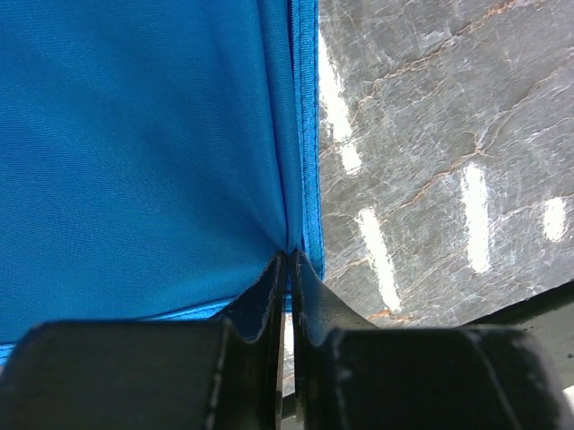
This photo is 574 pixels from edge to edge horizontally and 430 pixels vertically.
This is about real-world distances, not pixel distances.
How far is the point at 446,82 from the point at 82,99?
12.0cm

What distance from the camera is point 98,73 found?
0.327 feet

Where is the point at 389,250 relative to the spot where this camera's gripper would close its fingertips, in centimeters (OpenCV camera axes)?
(4.7, -0.3, 1.5)

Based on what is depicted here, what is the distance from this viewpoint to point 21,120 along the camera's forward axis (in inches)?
4.02

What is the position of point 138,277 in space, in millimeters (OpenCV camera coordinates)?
(-64, 25, 145)

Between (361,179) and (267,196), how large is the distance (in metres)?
0.04

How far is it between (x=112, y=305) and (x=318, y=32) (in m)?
0.14

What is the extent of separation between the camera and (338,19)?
0.11 metres

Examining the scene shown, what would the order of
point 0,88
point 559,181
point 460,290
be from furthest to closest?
point 460,290
point 559,181
point 0,88

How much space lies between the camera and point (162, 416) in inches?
1.14

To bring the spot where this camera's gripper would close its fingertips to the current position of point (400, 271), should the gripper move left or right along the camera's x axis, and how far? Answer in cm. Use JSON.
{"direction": "right", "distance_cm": 5.5}

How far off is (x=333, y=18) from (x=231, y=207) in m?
0.07

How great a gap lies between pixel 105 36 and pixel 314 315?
93 millimetres

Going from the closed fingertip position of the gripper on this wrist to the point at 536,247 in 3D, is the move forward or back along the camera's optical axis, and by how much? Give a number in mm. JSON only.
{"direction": "forward", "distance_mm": 36}

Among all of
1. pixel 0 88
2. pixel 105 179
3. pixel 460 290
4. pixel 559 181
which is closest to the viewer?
pixel 0 88

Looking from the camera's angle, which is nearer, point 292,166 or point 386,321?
point 292,166

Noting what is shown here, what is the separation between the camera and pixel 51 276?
137mm

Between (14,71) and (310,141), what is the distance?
0.09 m

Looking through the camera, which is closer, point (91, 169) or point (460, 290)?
point (91, 169)

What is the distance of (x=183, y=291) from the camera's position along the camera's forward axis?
0.505ft

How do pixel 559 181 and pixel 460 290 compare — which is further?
pixel 460 290

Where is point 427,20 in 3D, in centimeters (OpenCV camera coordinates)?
(4.4, -6.3, 11.2)

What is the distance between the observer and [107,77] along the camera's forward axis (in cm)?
10.1

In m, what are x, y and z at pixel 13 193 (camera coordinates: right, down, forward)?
(-0.092, -0.008, 0.114)

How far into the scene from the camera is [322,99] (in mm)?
120

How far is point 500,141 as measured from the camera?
0.471 feet

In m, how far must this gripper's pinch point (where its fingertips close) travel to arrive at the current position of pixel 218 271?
0.03
